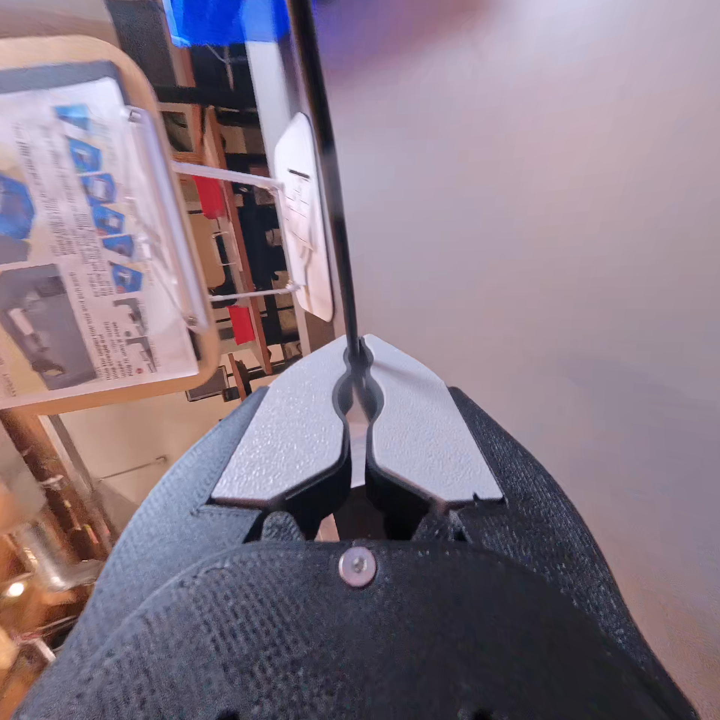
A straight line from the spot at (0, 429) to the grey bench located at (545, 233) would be 385.5 cm long.
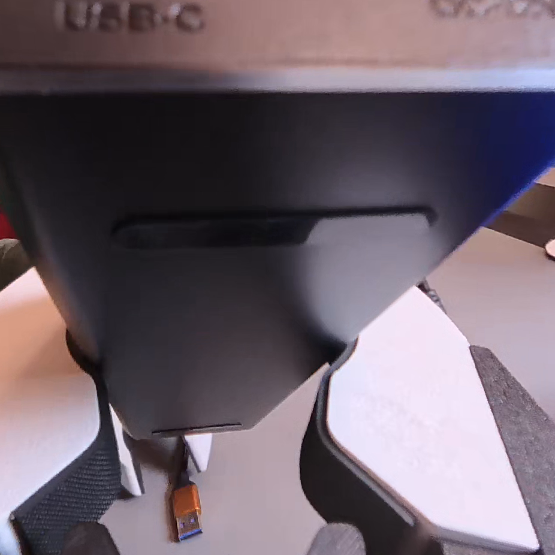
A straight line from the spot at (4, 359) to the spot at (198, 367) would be 3.5 cm long.
